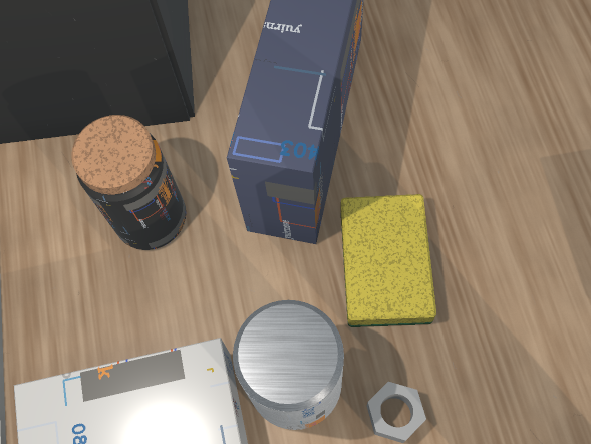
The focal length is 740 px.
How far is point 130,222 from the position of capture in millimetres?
574

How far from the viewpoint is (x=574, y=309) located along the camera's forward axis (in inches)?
23.81

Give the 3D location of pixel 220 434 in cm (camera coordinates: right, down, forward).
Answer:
(-5.3, 14.9, 52.1)

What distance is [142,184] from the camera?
53.6cm

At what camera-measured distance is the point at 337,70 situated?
21.30 inches

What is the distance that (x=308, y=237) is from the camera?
62.2 cm

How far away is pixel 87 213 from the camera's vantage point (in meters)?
0.654

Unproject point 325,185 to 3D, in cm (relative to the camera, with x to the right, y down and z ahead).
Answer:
(2.5, -3.0, 61.7)

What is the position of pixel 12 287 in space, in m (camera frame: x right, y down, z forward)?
(-0.245, 0.057, 0.631)

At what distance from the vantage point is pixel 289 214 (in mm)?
583

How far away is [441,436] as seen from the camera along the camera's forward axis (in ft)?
1.877

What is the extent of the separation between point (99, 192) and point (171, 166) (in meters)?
0.144

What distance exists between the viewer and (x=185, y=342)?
60.7 cm

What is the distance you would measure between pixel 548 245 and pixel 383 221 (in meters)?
0.139
